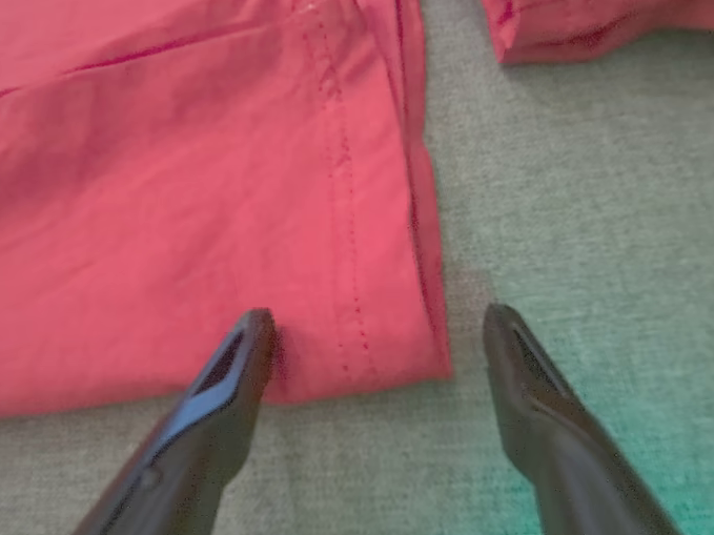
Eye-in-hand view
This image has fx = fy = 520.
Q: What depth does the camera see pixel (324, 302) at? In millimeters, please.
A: 104 mm
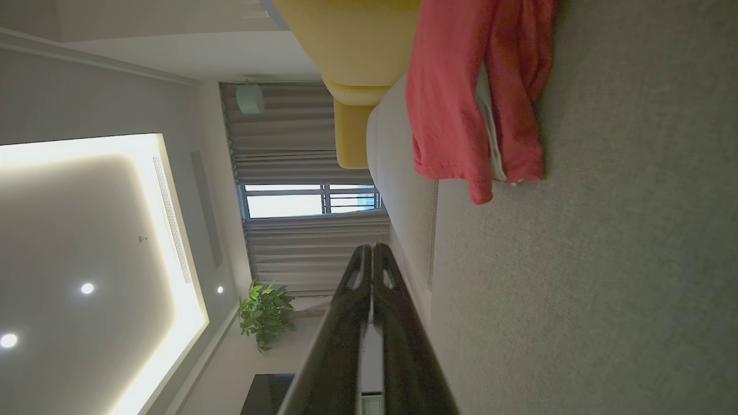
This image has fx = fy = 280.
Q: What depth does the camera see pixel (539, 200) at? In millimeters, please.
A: 172 mm
